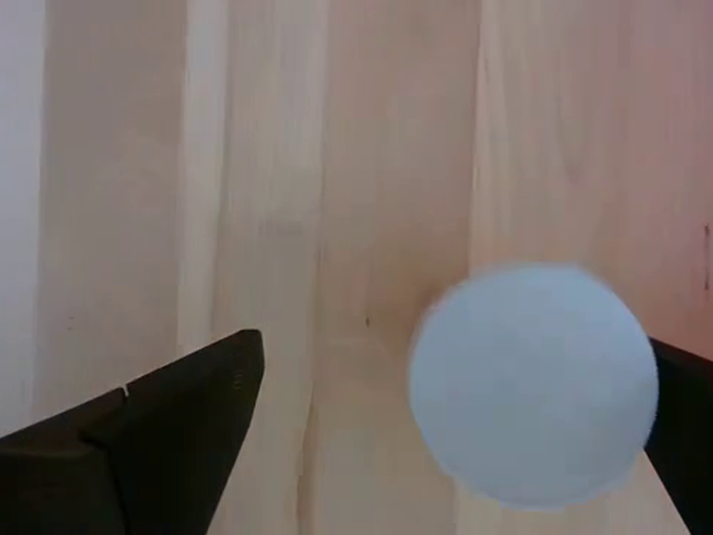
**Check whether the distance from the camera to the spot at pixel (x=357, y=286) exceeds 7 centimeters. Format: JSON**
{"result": true}

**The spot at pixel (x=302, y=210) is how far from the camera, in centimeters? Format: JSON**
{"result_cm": 15.6}

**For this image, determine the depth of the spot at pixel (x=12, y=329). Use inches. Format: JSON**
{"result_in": 6.5}

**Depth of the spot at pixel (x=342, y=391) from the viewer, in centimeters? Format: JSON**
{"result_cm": 15.4}

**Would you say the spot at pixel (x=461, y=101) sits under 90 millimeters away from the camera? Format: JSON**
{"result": false}

